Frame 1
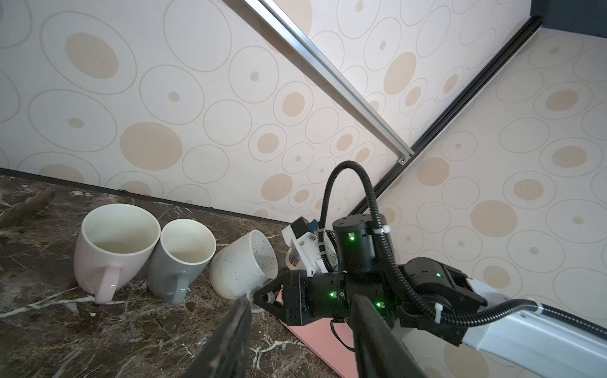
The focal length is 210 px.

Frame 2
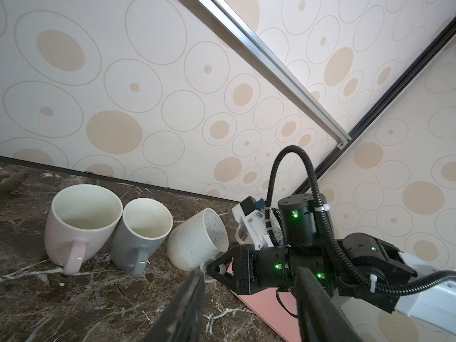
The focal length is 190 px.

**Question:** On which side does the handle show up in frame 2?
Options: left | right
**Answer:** left

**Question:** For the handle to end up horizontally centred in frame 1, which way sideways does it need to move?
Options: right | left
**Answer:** right

